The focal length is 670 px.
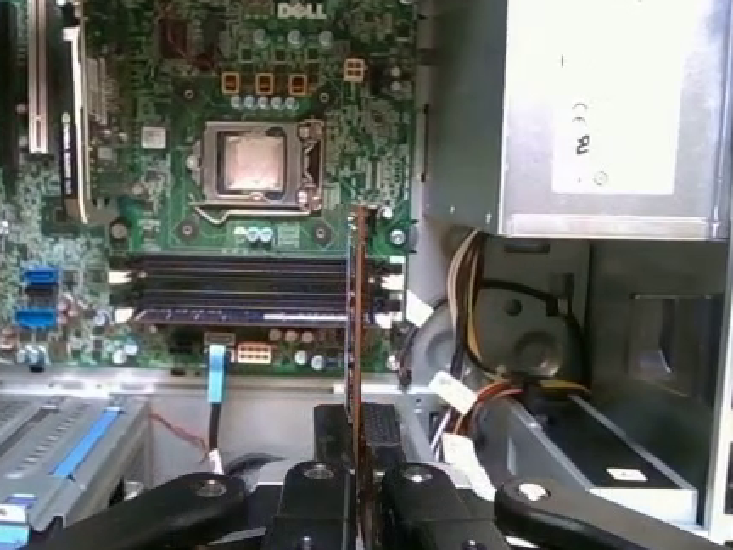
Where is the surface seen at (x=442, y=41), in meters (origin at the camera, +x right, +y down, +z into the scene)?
(0.039, -0.122, 0.351)

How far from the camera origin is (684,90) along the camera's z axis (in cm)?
24.1

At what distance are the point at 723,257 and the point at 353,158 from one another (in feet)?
0.631

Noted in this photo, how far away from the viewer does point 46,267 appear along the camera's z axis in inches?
14.24

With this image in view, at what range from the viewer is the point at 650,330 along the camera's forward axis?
25.5 cm

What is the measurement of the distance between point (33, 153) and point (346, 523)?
31.9 cm

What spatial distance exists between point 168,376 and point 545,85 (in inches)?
10.61

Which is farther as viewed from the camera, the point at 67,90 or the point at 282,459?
the point at 282,459

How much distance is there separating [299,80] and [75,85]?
12.0cm

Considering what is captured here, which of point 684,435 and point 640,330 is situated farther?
point 684,435

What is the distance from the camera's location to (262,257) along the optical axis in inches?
14.66

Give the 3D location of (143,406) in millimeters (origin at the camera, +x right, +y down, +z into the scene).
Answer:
(-131, 77, 384)

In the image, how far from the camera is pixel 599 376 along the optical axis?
387 millimetres

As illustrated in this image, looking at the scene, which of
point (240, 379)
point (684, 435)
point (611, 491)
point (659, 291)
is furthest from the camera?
point (240, 379)

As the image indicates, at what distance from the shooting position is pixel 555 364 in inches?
16.27

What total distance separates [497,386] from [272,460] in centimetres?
14.3

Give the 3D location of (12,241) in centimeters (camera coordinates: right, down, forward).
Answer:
(-20.1, -1.9, 36.3)

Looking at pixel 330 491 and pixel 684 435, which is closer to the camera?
pixel 330 491

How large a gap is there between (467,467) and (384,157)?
0.173 meters

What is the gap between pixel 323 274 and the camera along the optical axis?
1.235 feet

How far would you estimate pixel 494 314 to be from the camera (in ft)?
1.328

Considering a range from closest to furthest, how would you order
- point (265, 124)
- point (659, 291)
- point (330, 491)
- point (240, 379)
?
1. point (330, 491)
2. point (659, 291)
3. point (265, 124)
4. point (240, 379)

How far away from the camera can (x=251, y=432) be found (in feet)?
1.343
